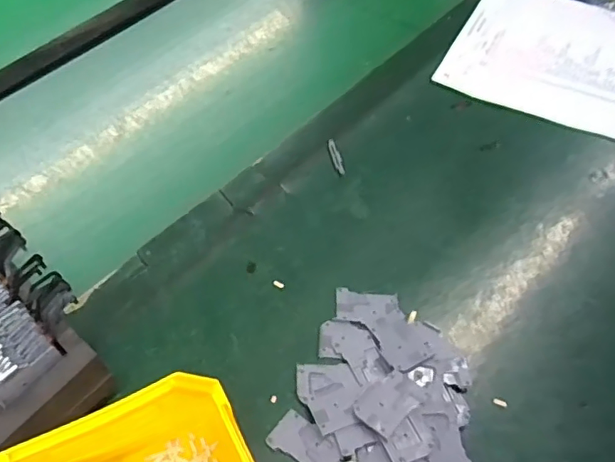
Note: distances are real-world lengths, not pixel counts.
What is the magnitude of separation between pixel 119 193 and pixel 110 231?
4.6 cm

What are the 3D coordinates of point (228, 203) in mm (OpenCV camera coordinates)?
(-74, -23, 485)

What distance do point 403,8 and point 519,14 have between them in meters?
0.13

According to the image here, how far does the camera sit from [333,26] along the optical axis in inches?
25.61

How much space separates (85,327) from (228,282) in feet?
0.40

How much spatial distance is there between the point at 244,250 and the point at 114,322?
125 millimetres

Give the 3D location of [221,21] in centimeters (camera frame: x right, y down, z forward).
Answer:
(-10.8, -25.1, 67.0)

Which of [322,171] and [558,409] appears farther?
[322,171]

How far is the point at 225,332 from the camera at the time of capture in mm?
413

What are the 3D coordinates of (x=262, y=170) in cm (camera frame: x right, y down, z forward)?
(-4.5, -5.5, 51.0)

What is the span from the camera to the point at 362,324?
42.0 cm

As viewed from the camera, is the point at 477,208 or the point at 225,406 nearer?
the point at 225,406

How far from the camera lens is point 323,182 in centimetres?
50.9

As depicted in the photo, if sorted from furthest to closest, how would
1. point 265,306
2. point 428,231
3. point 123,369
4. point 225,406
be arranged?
point 428,231 → point 265,306 → point 123,369 → point 225,406

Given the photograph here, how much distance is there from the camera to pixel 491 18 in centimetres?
62.0

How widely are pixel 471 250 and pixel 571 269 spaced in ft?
0.25

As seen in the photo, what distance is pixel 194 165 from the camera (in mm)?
510

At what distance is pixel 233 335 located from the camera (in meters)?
0.41

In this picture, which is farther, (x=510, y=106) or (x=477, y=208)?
(x=510, y=106)

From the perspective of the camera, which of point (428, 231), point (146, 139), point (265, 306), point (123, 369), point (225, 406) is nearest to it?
point (225, 406)

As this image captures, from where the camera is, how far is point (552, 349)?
16.36 inches

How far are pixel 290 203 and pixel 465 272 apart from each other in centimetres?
16.0

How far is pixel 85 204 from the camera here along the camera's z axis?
1.584ft
